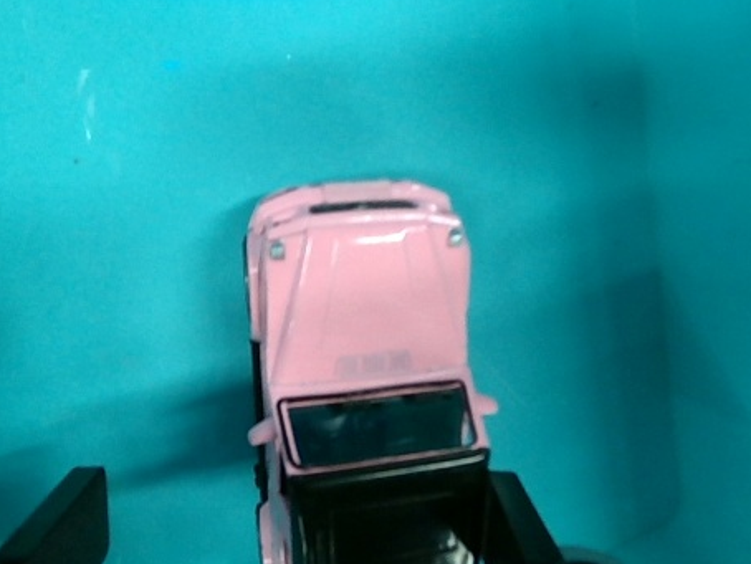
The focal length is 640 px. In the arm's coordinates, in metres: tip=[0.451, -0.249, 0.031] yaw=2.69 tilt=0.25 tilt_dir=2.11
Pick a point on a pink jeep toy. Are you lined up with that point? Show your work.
Pink jeep toy: at (369, 430)
Spot straight below the gripper: (300, 485)
Offset right in the picture ~ 0.012 m
Offset up in the picture ~ 0.027 m
Picture right, in the arm's axes = (cos(yaw), sin(yaw)) = (cos(2.69), sin(2.69)) = (-0.900, 0.436)
Picture up, in the arm's axes = (-sin(yaw), cos(yaw)) = (-0.436, -0.900)
Move = offset right * picture right + offset up * picture up = 0.012 * (-0.900, 0.436) + 0.027 * (-0.436, -0.900) = (-0.023, -0.019) m
New position = tip + move = (0.451, -0.249) + (-0.023, -0.019) = (0.428, -0.268) m
Distance to move = sqrt((-0.023)**2 + (-0.019)**2) = 0.030 m
Lined up (within 0.02 m)? 0.030 >= 0.02, so no
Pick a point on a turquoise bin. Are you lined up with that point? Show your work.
Turquoise bin: at (80, 52)
Spot straight below the gripper: (300, 485)
Offset right in the picture ~ -0.047 m
Offset up in the picture ~ 0.107 m
Picture right, in the arm's axes = (cos(yaw), sin(yaw)) = (cos(2.69), sin(2.69)) = (-0.900, 0.436)
Picture up, in the arm's axes = (-sin(yaw), cos(yaw)) = (-0.436, -0.900)
Move = offset right * picture right + offset up * picture up = -0.047 * (-0.900, 0.436) + 0.107 * (-0.436, -0.900) = (-0.004, -0.117) m
New position = tip + move = (0.451, -0.249) + (-0.004, -0.117) = (0.447, -0.366) m
Distance to move = sqrt((-0.004)**2 + (-0.117)**2) = 0.117 m
Lined up (within 0.02 m)? 0.117 >= 0.02, so no
